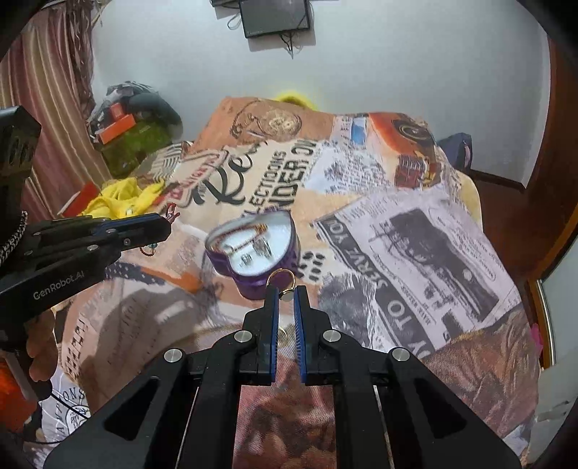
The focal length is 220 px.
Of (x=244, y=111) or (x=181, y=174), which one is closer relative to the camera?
(x=181, y=174)

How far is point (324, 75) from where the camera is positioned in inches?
42.21

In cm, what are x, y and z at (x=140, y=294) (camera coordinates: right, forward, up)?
(-14.4, 19.0, -5.7)

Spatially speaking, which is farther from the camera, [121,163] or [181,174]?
[121,163]

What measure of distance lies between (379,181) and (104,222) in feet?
1.25

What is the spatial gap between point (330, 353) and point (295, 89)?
1.49m

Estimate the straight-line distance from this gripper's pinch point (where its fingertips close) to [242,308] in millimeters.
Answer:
87

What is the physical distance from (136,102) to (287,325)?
5.684 ft

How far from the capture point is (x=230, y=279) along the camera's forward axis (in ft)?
0.75

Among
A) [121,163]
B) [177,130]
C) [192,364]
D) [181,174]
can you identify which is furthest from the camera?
[177,130]

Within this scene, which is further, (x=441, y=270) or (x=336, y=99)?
(x=336, y=99)

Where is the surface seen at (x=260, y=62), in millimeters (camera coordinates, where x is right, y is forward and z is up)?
(-136, 1081, 1108)

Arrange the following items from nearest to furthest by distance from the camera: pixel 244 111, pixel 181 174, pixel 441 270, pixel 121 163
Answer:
pixel 441 270 < pixel 181 174 < pixel 244 111 < pixel 121 163

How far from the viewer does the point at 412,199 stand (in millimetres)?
279

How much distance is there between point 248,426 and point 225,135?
2.193 feet

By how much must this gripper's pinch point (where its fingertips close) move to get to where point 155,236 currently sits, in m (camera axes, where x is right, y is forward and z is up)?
(-0.090, 0.010, 0.038)

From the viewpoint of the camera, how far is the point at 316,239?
0.26m

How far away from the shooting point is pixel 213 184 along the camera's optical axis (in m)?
0.36

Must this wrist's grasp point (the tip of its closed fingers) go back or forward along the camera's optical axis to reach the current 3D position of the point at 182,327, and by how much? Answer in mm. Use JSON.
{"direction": "forward", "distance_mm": 44}

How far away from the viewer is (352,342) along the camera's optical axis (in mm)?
74

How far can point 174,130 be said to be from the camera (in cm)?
154.0

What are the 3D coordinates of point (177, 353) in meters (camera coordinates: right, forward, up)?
(-0.036, 0.064, -0.040)

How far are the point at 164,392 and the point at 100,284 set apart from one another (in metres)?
0.27

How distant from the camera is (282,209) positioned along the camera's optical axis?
31.1 centimetres

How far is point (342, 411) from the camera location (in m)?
0.04

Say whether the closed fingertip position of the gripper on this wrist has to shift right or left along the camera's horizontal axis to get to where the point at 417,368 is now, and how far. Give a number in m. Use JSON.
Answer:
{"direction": "right", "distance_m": 0.044}

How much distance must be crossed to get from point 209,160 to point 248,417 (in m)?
0.51
